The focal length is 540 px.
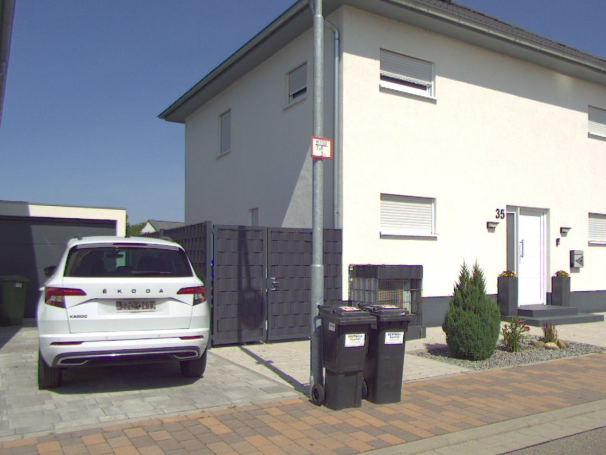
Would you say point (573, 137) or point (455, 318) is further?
point (573, 137)

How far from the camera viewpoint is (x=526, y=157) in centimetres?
1239

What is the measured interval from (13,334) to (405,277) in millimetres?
6741

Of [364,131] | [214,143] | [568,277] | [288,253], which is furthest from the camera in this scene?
[214,143]

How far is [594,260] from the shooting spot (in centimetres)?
1367

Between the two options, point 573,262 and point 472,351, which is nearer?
point 472,351

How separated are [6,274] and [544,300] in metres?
11.8

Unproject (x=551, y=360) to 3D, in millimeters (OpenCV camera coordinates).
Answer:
(3527, 1809, 7427)

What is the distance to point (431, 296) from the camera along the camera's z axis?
35.1 ft

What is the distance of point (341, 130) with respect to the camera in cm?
976

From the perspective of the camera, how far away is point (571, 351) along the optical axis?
7.99 meters

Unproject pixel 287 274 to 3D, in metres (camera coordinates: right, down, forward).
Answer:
(-0.26, 0.77, 9.07)

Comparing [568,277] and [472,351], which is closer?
[472,351]

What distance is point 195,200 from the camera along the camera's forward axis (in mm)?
16100

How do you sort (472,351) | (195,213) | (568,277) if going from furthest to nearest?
(195,213) > (568,277) > (472,351)

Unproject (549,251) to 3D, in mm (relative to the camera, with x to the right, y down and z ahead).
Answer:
(5928, 565, 12713)

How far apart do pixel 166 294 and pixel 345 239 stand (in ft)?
15.1

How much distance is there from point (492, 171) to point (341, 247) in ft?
14.4

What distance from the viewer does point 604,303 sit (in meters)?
13.9

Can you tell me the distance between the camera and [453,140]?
11.2m

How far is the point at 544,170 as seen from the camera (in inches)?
500

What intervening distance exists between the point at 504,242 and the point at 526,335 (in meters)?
3.33

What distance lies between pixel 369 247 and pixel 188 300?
193 inches
